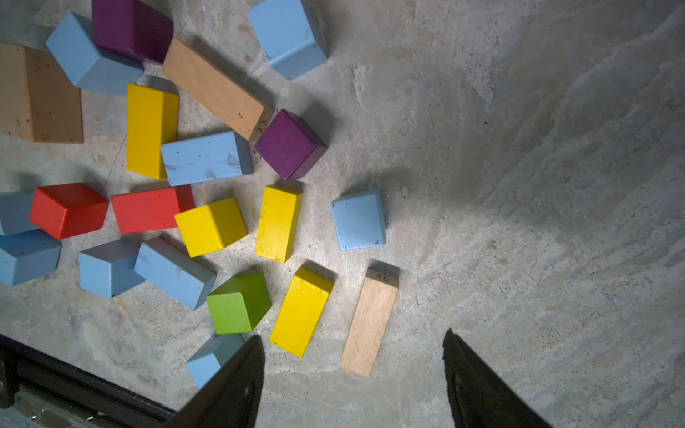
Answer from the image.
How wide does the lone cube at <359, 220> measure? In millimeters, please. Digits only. 31
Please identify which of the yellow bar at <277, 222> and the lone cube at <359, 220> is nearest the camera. lone cube
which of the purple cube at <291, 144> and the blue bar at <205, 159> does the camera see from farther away blue bar
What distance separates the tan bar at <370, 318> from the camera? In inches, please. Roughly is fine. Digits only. 7
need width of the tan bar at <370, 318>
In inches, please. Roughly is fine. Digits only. 1
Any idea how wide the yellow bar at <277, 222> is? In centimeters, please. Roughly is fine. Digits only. 3
